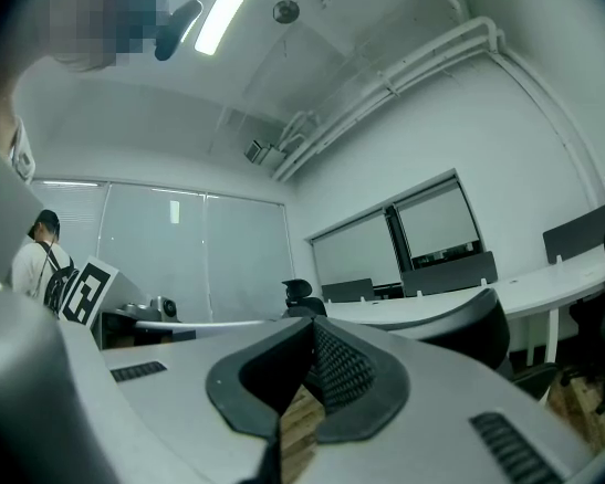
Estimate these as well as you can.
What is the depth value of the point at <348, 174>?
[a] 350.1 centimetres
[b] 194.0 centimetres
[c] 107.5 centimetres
[b]
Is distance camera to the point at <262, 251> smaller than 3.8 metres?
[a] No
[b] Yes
[b]
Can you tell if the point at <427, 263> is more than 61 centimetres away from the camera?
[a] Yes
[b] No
[a]
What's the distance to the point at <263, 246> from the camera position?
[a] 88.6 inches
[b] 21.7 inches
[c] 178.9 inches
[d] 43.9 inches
[a]
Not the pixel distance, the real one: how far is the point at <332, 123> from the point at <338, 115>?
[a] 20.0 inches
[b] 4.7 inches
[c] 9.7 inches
[b]
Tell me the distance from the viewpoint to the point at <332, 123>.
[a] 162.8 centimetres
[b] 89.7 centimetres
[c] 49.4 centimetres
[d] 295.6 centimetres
[a]
